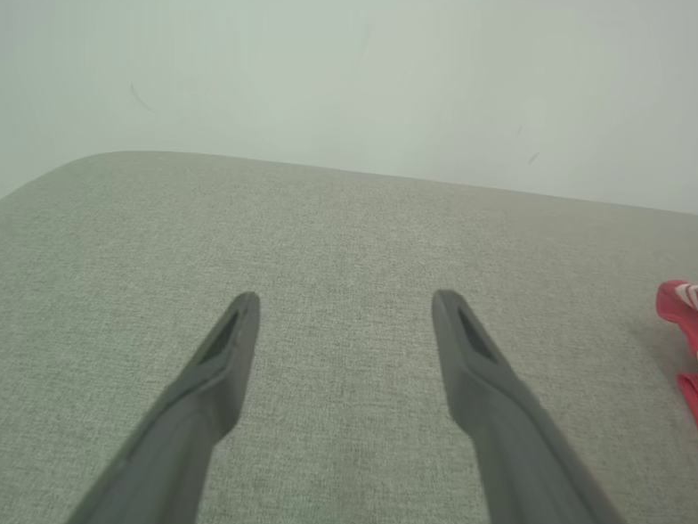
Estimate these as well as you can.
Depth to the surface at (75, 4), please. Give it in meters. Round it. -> Approximately 0.55m
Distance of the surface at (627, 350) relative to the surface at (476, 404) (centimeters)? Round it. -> Approximately 23cm
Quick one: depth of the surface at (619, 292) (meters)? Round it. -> Approximately 0.30m
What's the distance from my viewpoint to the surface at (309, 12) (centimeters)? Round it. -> Approximately 56cm
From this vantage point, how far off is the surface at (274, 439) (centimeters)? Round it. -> Approximately 19cm
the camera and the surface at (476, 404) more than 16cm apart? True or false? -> False
